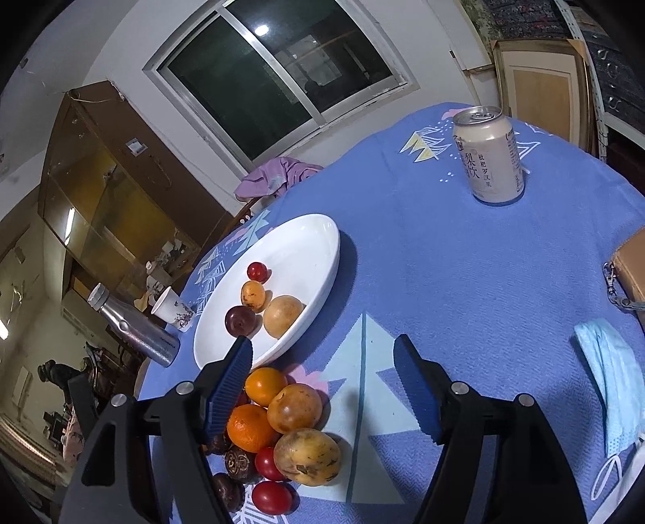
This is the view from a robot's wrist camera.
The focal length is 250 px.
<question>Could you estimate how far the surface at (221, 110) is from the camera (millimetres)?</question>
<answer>Relative to the camera, the surface at (221, 110) sits at a depth of 1198 mm.</answer>
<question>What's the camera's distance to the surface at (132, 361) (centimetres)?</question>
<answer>In this image, the depth of the surface at (132, 361) is roughly 161.9 cm.</answer>
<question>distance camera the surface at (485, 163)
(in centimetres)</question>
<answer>Looking through the camera, the surface at (485, 163) is about 17.3 cm away.</answer>
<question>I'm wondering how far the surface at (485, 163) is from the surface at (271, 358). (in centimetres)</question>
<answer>The surface at (271, 358) and the surface at (485, 163) are 26.6 cm apart.</answer>
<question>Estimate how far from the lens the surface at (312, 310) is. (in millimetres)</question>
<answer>From where the picture was taken, the surface at (312, 310) is about 221 mm away.</answer>
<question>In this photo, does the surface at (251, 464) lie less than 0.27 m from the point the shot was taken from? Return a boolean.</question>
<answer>true</answer>
